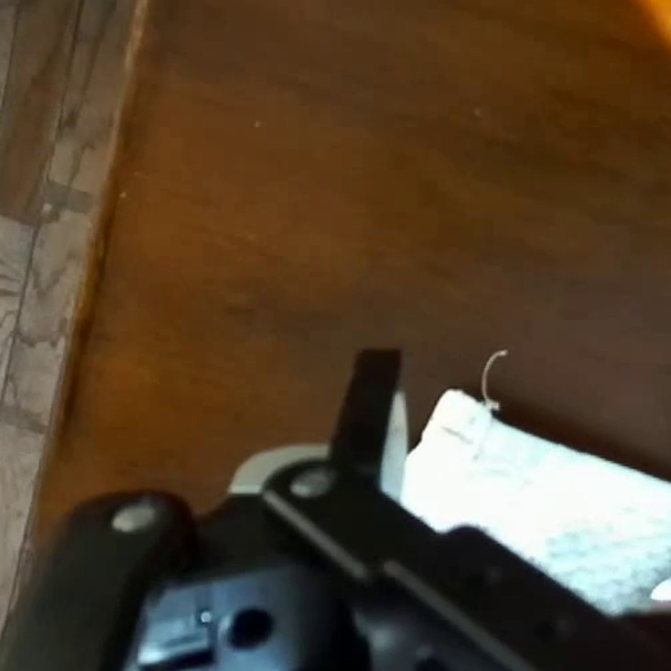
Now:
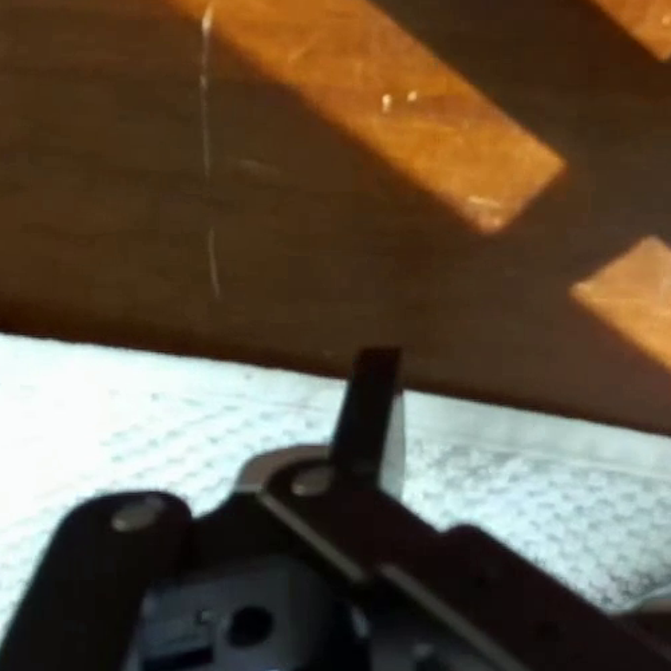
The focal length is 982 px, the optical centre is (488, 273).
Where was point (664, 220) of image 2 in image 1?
out of view
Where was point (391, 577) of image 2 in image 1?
on the gripper
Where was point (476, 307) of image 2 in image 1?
out of view
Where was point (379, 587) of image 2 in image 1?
on the gripper
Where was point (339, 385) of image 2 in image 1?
out of view
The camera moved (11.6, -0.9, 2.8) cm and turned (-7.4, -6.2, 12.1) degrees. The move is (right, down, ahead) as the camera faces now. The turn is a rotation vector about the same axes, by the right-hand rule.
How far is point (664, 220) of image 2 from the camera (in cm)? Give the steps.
Same point in image 1: out of view, so can't triangulate
Estimated depth ~ 15.4 cm
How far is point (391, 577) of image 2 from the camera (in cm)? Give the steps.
Same point in image 1: it moves with the camera, so can't triangulate
Estimated depth ~ 9.1 cm
